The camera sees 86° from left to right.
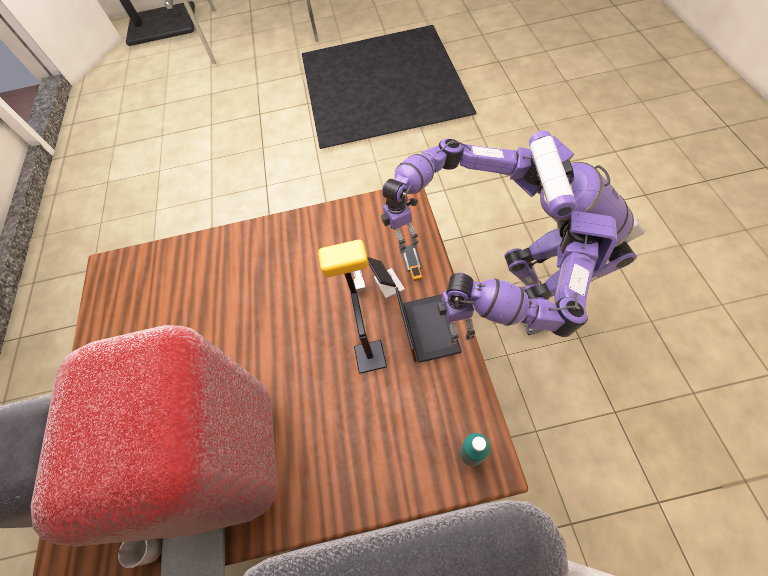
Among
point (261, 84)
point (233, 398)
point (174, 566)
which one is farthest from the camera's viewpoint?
point (261, 84)

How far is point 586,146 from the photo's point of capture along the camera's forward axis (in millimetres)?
2993

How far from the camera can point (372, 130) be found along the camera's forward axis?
10.645 feet

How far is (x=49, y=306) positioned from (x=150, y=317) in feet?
5.153

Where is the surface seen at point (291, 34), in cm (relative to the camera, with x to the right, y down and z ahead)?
(-90.9, -249.1, 404.0)

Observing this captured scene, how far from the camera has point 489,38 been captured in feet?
12.197

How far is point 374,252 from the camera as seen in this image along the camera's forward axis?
1826 millimetres

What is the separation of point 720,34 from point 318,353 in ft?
13.385

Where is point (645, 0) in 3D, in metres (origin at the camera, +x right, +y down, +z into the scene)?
(2.403, -2.642, 3.778)

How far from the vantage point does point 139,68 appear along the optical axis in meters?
3.998

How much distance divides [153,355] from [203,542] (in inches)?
30.24

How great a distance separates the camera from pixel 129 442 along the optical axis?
0.838 meters

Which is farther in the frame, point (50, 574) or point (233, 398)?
point (50, 574)

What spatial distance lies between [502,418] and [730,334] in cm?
169.4

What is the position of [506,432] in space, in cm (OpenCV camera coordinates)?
(42.3, 49.9, 141.9)

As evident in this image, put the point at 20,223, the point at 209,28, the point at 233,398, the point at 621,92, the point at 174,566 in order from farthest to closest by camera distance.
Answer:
the point at 209,28, the point at 621,92, the point at 20,223, the point at 174,566, the point at 233,398

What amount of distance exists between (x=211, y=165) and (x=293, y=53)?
1.485m

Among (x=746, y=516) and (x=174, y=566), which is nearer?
(x=174, y=566)

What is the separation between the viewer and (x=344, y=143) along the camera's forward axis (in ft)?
10.561

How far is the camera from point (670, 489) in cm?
192.6

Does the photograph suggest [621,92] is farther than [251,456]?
Yes

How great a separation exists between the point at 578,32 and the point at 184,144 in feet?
11.645

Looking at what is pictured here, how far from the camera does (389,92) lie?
3447mm
